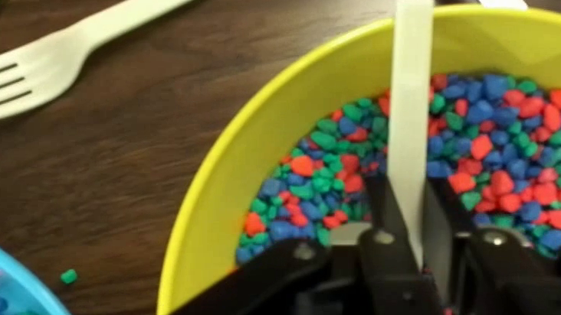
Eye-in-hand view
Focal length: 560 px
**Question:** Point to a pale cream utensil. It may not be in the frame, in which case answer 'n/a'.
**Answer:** (412,69)

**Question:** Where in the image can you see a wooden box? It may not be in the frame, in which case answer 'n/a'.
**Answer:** n/a

